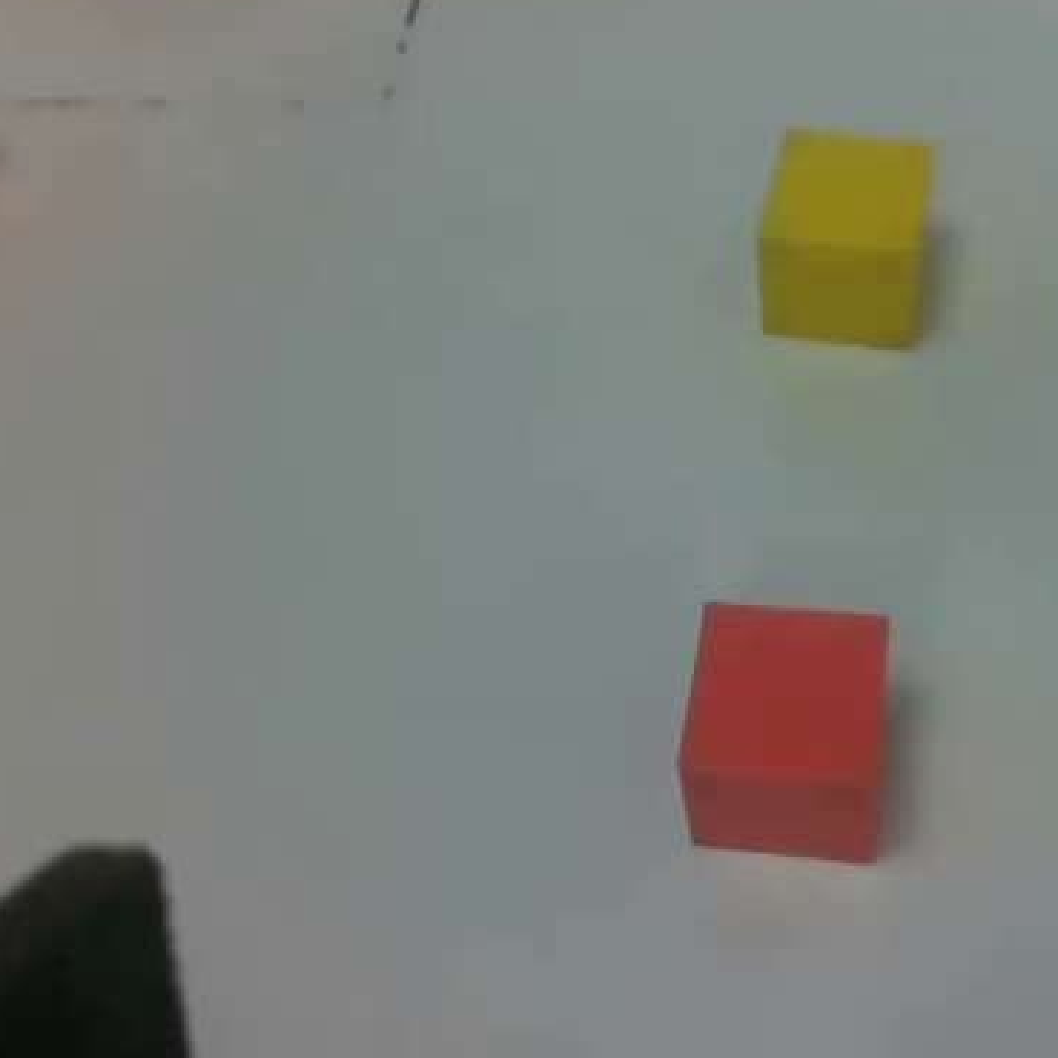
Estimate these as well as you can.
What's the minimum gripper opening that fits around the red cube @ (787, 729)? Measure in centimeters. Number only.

4.1

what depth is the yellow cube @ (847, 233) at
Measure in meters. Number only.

0.440

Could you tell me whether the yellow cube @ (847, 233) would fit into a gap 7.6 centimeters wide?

yes

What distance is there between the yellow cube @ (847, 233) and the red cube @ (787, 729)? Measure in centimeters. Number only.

14.3

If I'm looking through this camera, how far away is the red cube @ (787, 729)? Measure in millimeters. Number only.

356

